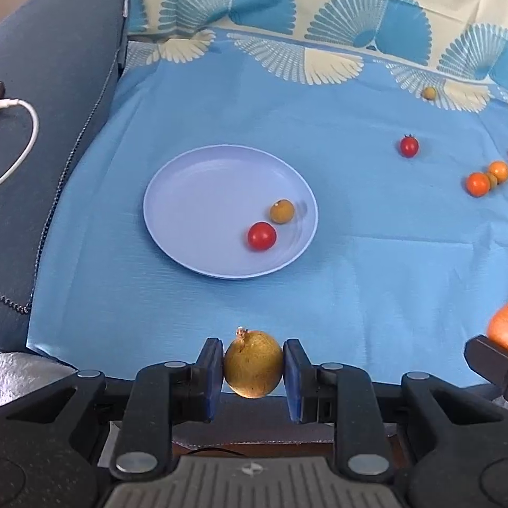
- Suppose a sound pulse were emitted from the camera. Which would it hit sooner, the red tomato @ <261, 234> or the small tan fruit @ <253, 366>?
- The small tan fruit.
- Would turning the camera left swing it toward or away from the blue cloth @ <405, 270>?
- Away from.
- Moving sideways, through which edge could the blue cloth @ <405, 270> leave the frame only after the longer trip: left or right?
- Left.
